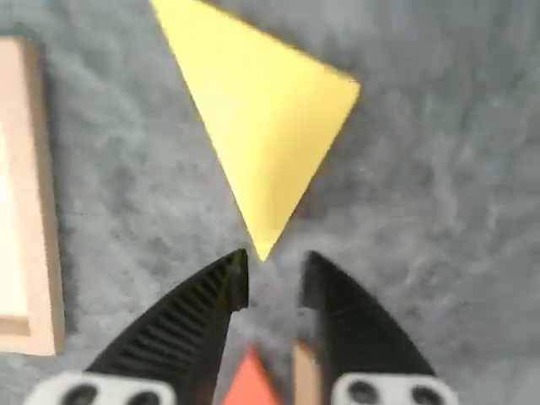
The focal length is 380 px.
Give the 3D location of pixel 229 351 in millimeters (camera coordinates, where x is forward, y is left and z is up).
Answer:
(171, 17, -68)

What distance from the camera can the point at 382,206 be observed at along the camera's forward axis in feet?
0.48

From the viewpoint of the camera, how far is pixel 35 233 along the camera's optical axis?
14.3 centimetres

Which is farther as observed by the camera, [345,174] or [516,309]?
[516,309]

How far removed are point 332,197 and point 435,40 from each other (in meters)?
0.06

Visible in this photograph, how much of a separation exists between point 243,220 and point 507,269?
0.11 metres

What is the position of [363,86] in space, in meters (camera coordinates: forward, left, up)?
(0.129, -0.033, 0.038)

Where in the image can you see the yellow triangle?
(257,118)

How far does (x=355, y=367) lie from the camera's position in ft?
0.27

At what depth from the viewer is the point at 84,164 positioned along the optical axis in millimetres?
140

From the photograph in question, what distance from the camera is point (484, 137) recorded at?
5.33 inches

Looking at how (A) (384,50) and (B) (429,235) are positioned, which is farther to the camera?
(B) (429,235)

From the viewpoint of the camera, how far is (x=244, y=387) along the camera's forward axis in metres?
0.17

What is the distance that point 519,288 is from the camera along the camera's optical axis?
0.522ft

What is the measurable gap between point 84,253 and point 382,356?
4.76 inches

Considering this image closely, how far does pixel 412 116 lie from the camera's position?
13.3cm

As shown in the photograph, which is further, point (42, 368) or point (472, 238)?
point (42, 368)

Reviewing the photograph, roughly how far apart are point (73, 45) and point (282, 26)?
0.223ft
